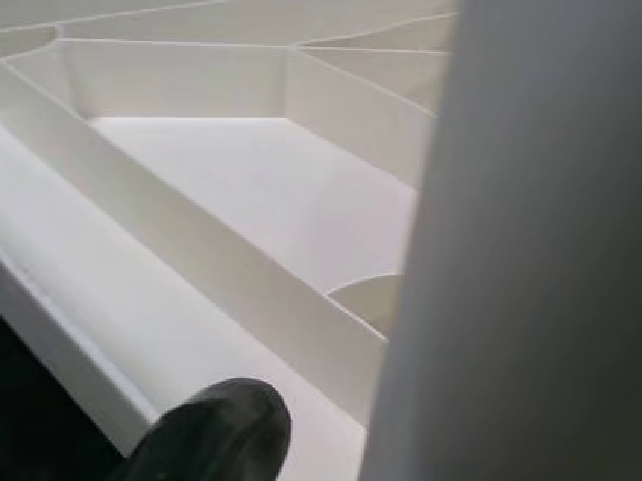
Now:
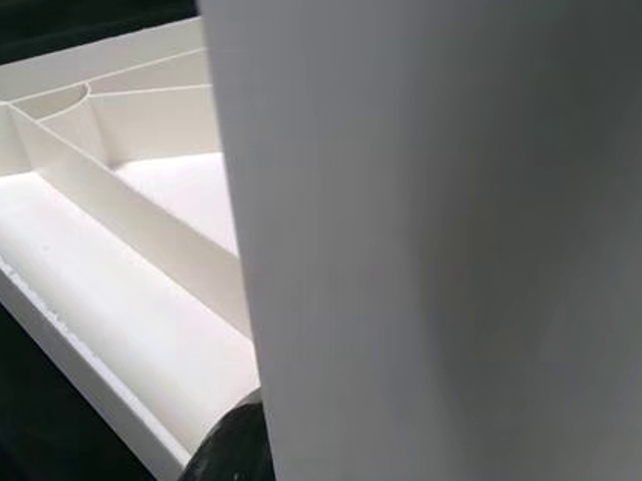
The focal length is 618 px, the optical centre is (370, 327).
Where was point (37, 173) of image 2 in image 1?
out of view
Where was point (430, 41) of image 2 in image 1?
out of view
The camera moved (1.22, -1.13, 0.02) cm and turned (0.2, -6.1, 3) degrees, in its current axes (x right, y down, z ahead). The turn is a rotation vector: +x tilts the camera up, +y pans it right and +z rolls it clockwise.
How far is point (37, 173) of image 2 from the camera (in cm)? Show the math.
In image 1: out of view, so can't triangulate
Depth ~ 29.2 cm
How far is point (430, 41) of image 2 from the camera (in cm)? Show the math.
In image 1: out of view, so can't triangulate
Depth ~ 4.2 cm
